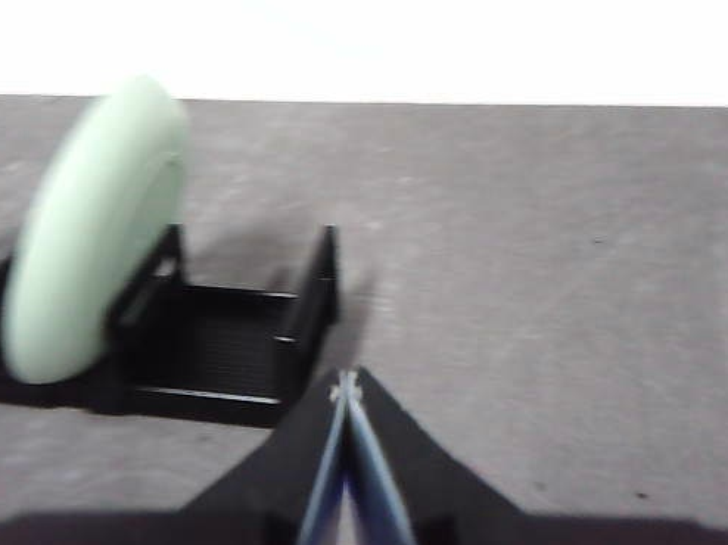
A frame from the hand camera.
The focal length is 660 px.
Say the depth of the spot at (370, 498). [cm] Approximately 10.0 cm.
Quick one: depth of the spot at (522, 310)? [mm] Approximately 490 mm.
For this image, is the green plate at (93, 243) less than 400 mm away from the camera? Yes.
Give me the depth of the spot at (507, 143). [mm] Approximately 706 mm.
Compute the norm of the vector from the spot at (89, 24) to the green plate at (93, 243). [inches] Approximately 23.5 in.
